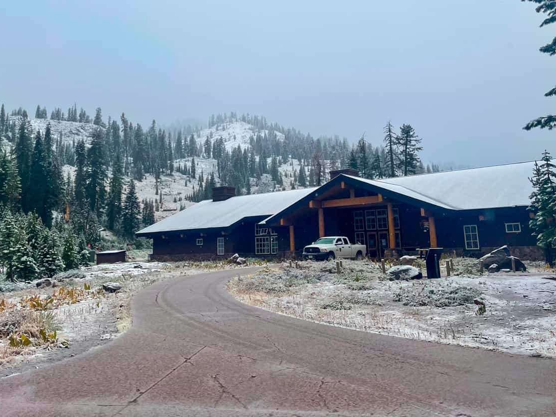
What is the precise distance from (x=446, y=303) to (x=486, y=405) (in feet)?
21.7

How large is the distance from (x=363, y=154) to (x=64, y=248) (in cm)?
4589

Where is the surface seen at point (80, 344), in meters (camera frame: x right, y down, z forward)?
(-3.76, 2.59, 7.93)

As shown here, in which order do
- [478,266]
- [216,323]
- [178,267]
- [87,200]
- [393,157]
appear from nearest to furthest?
[216,323]
[478,266]
[178,267]
[393,157]
[87,200]

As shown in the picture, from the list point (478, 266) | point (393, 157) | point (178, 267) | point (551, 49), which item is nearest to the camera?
point (551, 49)

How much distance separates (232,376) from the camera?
566 centimetres

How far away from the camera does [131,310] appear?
37.7ft

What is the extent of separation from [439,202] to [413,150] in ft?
123

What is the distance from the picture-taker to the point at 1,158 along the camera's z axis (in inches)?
2693

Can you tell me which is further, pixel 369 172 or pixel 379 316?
pixel 369 172

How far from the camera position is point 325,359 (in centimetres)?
635

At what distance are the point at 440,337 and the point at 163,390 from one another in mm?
5011

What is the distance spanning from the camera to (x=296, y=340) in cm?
754

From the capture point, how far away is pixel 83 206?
73.8 meters

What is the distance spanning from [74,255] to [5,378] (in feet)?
79.1

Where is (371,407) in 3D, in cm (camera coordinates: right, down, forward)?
(102, 215, 446)

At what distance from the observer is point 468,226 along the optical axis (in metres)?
25.5

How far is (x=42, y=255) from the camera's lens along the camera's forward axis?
24293mm

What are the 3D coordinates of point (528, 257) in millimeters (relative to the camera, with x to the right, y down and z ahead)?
(14034, 2730, 22957)

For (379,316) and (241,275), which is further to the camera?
(241,275)

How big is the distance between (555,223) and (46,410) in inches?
661

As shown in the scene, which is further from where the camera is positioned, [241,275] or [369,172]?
[369,172]

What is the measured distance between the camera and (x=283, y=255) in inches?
1244
